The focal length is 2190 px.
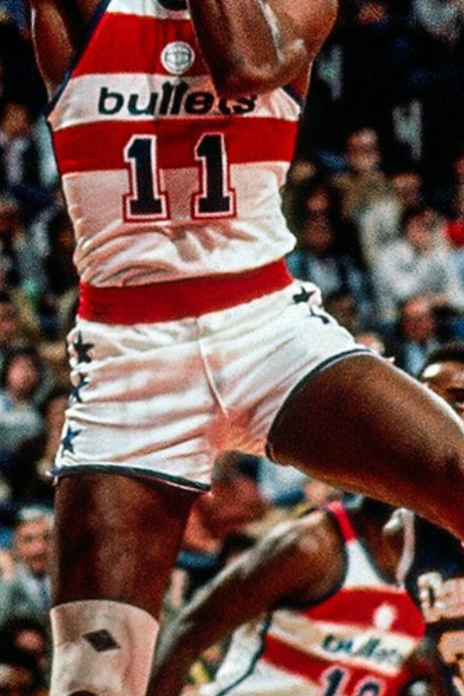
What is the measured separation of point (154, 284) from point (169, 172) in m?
0.22

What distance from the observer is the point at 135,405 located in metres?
4.28

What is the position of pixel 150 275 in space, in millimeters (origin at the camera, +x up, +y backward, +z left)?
(143, -4320, 160)

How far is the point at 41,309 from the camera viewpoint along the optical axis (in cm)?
1287

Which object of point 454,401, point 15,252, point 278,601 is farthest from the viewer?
point 15,252

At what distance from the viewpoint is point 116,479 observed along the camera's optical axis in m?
4.24

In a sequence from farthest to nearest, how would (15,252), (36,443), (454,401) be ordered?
(15,252) > (36,443) > (454,401)

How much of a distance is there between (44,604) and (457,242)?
18.3 feet

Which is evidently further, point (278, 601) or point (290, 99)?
point (278, 601)

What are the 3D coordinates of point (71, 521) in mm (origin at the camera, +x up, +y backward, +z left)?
(-336, -4243, 311)

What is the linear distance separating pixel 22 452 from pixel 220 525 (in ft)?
3.68

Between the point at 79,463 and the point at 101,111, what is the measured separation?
2.26 ft

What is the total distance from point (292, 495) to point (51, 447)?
1.40 metres

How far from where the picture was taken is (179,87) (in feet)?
14.1

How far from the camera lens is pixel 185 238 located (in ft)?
14.2

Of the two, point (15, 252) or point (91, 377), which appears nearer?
point (91, 377)

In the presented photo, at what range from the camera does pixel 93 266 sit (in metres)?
4.39

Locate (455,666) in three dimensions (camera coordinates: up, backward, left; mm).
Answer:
(-827, -5681, -580)

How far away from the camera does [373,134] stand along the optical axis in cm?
1512

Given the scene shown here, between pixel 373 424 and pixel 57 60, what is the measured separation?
3.18ft

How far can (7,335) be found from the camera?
1208 centimetres

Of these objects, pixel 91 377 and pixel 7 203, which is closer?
pixel 91 377

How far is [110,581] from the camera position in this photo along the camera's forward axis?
4190 millimetres
